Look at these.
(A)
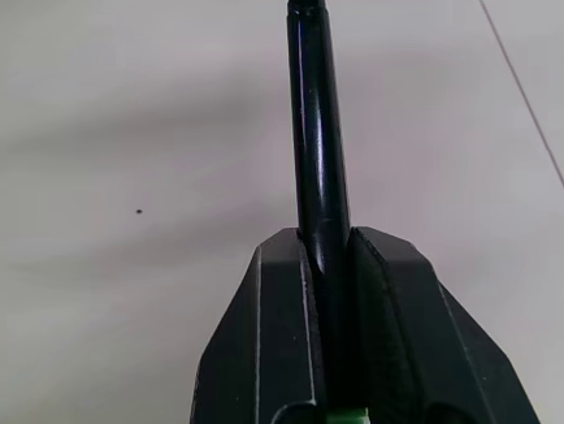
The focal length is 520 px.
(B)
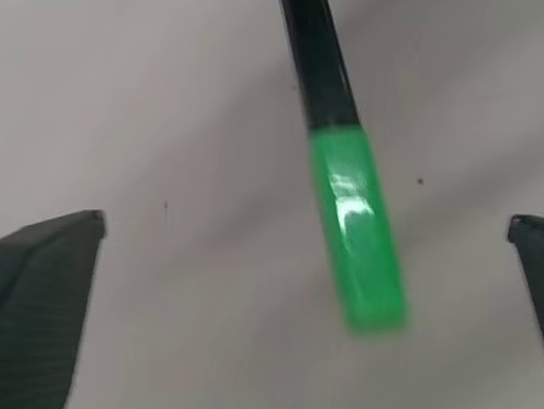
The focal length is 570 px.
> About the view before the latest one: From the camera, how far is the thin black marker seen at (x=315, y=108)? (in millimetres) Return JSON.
{"estimate_mm": 99}
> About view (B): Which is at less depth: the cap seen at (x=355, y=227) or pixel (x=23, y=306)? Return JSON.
{"estimate": "pixel (x=23, y=306)"}
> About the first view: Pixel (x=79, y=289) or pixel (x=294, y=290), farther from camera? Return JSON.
{"estimate": "pixel (x=79, y=289)"}
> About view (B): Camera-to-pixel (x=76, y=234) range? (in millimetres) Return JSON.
{"estimate_mm": 88}
